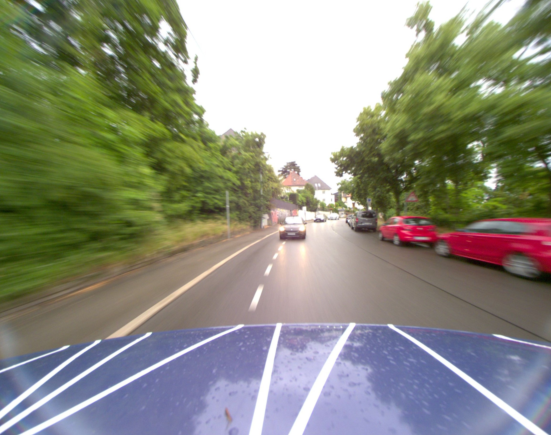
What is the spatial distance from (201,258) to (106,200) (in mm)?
3989

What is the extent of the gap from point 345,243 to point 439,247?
16.9 ft

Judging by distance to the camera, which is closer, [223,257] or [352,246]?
[223,257]

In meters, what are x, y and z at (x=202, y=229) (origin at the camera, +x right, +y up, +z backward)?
(-3.35, -0.56, -10.00)

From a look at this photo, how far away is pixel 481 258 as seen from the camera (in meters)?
5.96

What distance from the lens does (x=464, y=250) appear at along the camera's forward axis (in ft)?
21.6

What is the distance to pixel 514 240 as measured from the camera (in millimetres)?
5667

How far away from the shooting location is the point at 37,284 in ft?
12.4

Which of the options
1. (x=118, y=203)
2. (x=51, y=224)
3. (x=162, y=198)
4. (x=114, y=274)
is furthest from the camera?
(x=162, y=198)

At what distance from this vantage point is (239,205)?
19.2 m

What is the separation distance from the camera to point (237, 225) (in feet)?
57.6

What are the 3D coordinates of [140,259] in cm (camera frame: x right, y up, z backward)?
(-387, -119, -630)

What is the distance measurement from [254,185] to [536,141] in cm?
1612

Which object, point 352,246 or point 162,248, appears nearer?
point 162,248

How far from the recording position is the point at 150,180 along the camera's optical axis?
29.5ft

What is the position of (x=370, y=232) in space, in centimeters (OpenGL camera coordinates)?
(907, -139, -2054)

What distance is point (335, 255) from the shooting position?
898 centimetres

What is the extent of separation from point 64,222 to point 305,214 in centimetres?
4574

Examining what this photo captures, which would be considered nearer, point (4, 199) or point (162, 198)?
point (4, 199)

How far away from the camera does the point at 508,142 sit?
23.8 feet

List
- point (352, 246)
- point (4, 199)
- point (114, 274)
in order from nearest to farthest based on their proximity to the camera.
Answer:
point (4, 199) → point (114, 274) → point (352, 246)

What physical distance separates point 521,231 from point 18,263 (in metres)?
10.2

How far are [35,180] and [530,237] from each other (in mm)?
10523
